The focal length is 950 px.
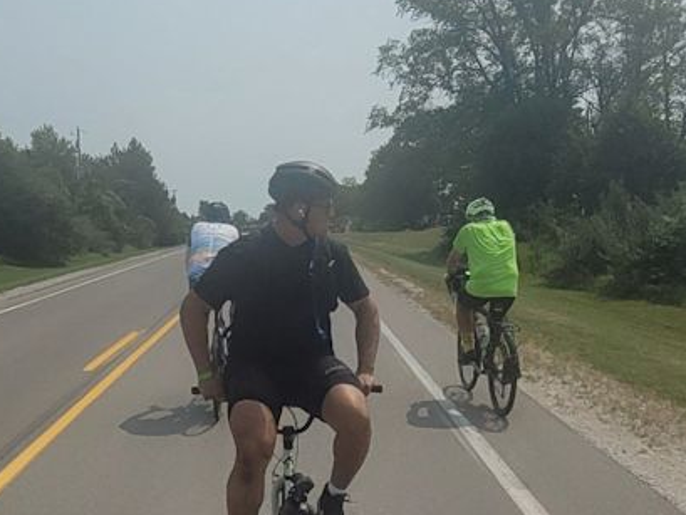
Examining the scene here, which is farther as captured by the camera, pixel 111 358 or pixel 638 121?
pixel 638 121

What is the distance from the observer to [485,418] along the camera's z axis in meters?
8.98

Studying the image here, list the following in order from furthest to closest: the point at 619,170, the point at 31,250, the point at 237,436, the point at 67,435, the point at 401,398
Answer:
1. the point at 31,250
2. the point at 619,170
3. the point at 401,398
4. the point at 67,435
5. the point at 237,436

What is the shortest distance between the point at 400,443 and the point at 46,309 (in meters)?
14.7

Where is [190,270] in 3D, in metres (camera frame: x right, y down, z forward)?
(-1.53, 0.13, 9.50)

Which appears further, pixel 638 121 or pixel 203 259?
pixel 638 121

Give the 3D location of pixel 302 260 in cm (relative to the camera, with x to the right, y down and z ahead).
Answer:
(-18, 2, 436)

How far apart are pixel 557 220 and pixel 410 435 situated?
125ft

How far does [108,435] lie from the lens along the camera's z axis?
317 inches

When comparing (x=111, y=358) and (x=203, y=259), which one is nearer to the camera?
(x=203, y=259)

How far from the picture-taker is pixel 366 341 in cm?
462

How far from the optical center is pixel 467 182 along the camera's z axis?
2281 inches

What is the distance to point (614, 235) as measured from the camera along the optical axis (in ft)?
108

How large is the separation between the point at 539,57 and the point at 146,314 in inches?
1705

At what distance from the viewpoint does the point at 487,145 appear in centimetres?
5476

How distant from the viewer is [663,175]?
151 ft

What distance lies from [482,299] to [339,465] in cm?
572

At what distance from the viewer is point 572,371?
12.1 m

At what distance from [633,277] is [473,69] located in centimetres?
2921

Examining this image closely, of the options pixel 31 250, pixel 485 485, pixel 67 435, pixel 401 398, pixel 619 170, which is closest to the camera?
pixel 485 485

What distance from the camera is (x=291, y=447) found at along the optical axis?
4.24 m

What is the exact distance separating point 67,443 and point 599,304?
23.4 m

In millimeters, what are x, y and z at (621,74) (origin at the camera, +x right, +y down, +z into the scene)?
(16647, -10943, 58204)
